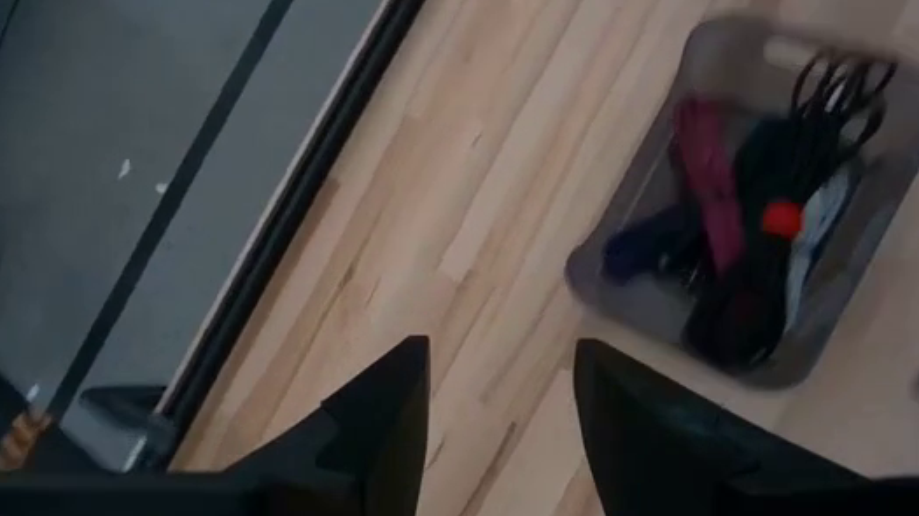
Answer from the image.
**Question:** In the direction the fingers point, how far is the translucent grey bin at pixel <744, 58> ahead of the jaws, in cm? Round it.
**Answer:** 28 centimetres forward.

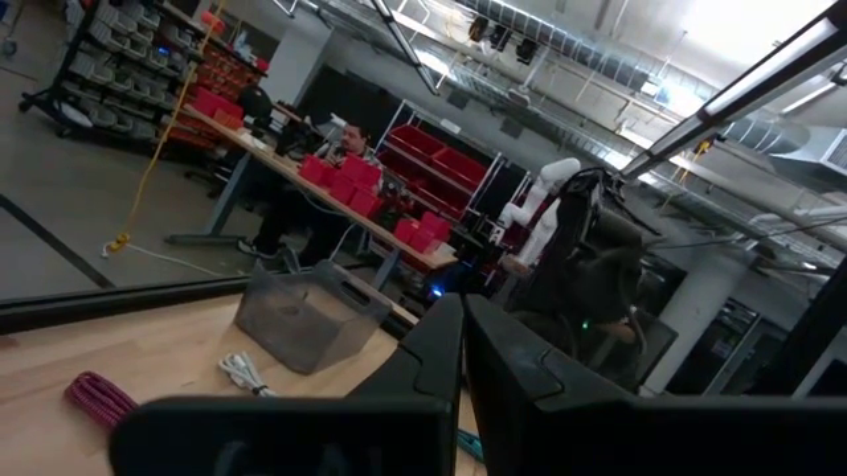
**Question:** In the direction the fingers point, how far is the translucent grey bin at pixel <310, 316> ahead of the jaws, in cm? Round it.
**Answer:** 34 centimetres forward.

